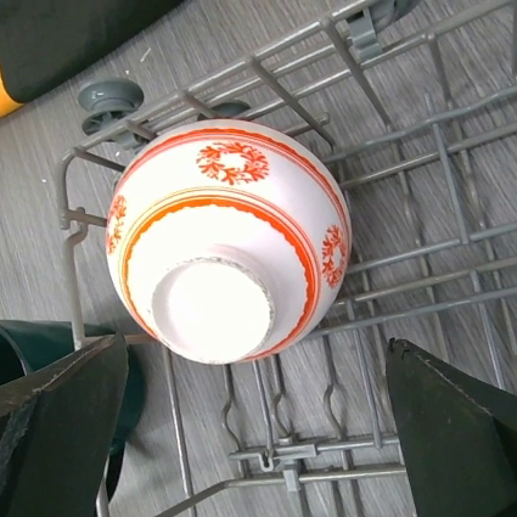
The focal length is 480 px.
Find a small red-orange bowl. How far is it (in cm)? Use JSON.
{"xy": [225, 249], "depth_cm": 17.0}
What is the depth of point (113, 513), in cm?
30.8
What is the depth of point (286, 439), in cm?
25.2
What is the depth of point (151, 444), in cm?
29.7
